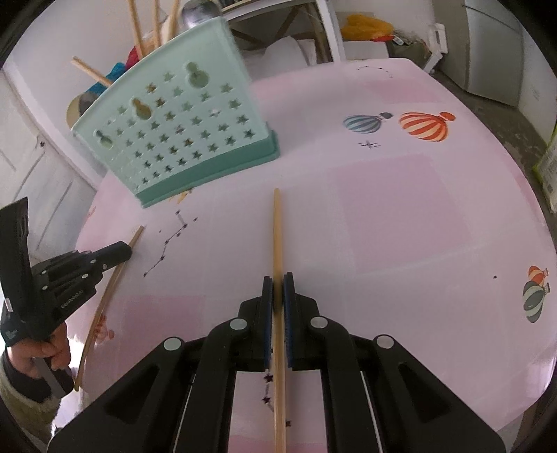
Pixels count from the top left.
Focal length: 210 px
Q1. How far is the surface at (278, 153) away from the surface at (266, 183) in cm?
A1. ~3.8 cm

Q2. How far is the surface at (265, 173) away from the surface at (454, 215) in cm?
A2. ~16.6 cm

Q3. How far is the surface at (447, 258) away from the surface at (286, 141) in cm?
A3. ~18.6 cm

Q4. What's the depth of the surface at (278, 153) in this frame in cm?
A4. ~20.1 cm

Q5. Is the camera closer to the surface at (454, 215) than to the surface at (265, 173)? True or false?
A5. True

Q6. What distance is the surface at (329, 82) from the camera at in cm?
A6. ~27.6 cm

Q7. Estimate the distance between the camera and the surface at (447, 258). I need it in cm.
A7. ~10.3 cm

